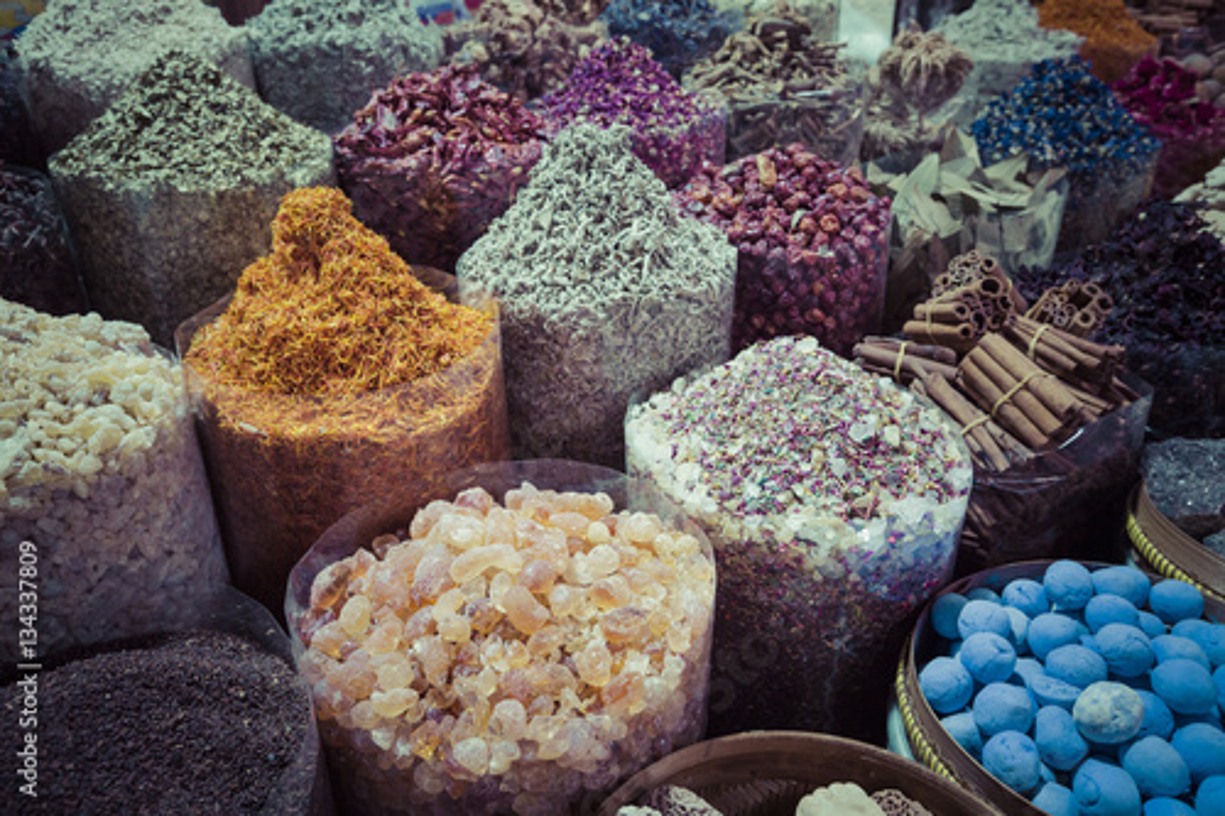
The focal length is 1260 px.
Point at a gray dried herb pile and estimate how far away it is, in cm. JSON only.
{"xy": [599, 295], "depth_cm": 143.2}
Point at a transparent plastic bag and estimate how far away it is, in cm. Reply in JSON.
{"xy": [336, 449], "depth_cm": 128.6}
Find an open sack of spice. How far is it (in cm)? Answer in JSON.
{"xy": [334, 385], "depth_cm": 129.8}
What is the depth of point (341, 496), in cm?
131.8
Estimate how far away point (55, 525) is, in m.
1.137
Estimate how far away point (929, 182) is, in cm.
193.6
